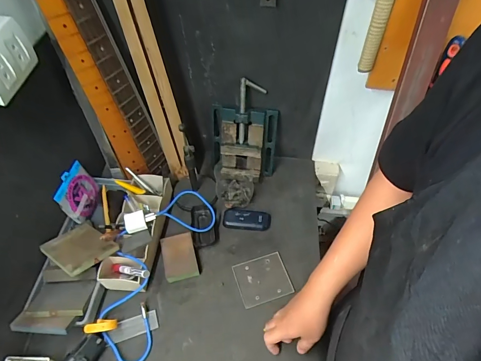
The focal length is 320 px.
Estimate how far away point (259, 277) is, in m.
0.71
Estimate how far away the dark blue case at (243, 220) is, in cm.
79.0
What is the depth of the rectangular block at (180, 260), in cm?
72.0
